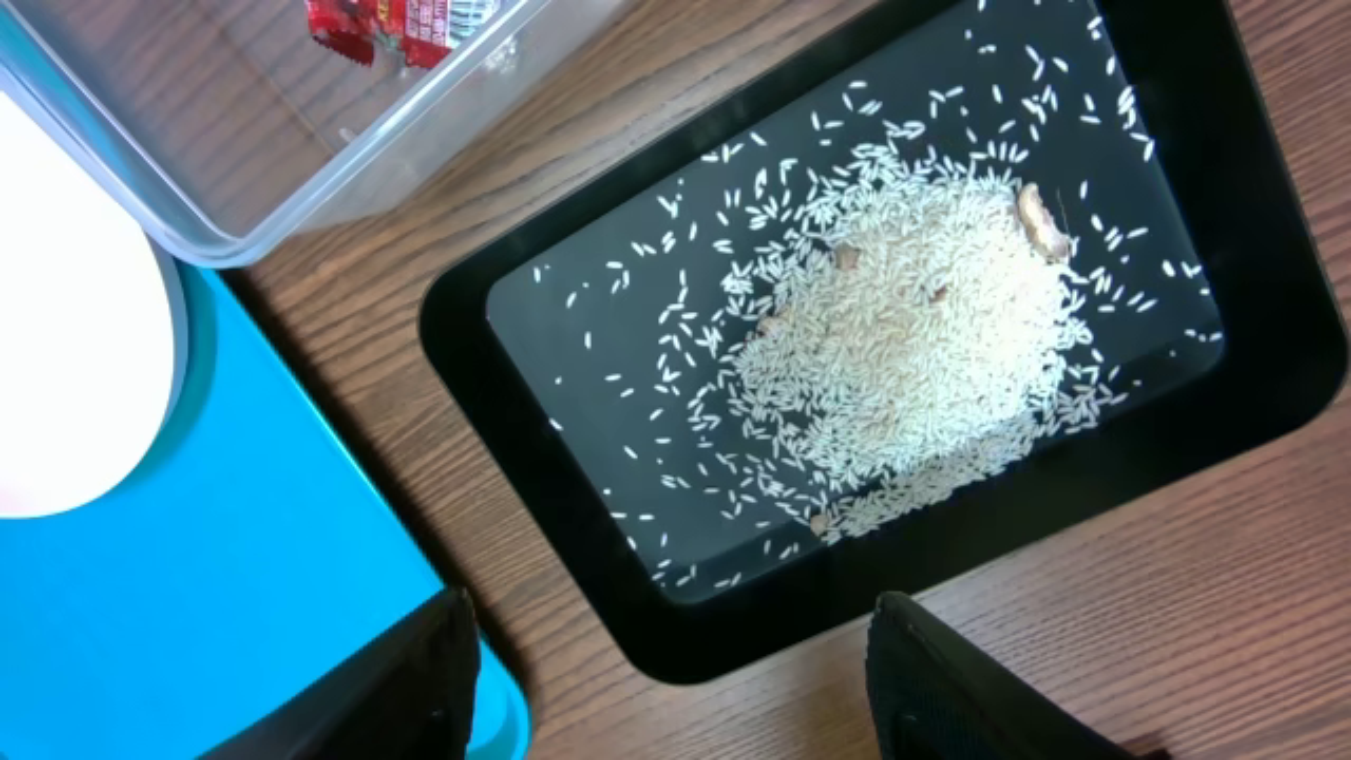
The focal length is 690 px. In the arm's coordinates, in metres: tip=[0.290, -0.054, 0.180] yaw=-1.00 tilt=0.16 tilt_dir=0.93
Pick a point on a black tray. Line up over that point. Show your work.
Black tray: pixel (691, 632)
Going straight down, the gripper lands at: (699, 337)
Error right in the image ≈ 0.000 m
Error up in the image ≈ -0.128 m
Image right, in the arm's axes = (cos(yaw), sin(yaw)) = (cos(-1.00), sin(-1.00)) = (0.540, -0.841)
Image up, in the arm's axes = (-sin(yaw), cos(yaw)) = (0.841, 0.540)
Move = error right × image right + error up × image up = 0.000 × (0.540, -0.841) + (-0.128) × (0.841, 0.540) = (-0.108, -0.069) m
New position = tip + move = (0.290, -0.054) + (-0.108, -0.069) = (0.182, -0.123) m
Distance to move = √((-0.108)² + (-0.069)²) = 0.128 m
Already lined up (within 0.02 m)? 0.128 ≥ 0.02, so no
